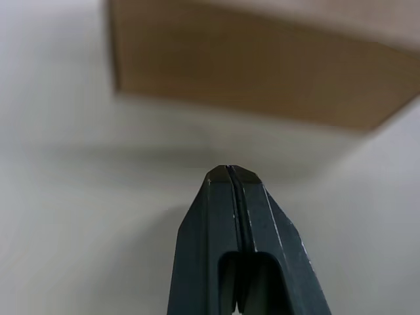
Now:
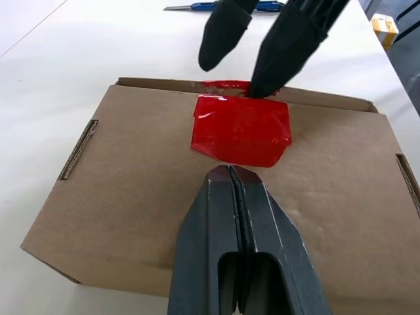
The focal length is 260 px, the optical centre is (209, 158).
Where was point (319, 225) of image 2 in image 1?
[379, 29]
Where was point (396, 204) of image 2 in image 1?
out of view
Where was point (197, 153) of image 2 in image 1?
out of view
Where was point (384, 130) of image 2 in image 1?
out of view
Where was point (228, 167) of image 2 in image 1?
on the gripper
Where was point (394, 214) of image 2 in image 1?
out of view
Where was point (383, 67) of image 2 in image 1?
out of view
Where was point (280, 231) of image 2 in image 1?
on the gripper
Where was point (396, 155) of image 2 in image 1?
out of view
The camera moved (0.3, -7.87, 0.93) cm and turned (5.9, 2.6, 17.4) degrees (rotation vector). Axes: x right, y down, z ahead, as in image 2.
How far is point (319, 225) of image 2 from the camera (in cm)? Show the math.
In image 1: (379, 29)
Lens distortion: small
With the camera's turn undone = (379, 29) rotated by (-5.9, -2.6, -17.4) degrees = (316, 24)
Parallax in y = 24 - 225 = -201 px
Pixels from centre = 24 - 158 = -134 px
Depth = (focal length × move down - pixels from centre × move ahead) / parallax = (260 × (-7.87) - (-134) × 0.93) / (-201) = (-2046.2 - (-124.62)) / (-201) = -1921.58 / (-201) = 9.6 cm
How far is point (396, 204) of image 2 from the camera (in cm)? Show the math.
In image 1: out of view, so can't triangulate
Depth ≈ 10.1 cm
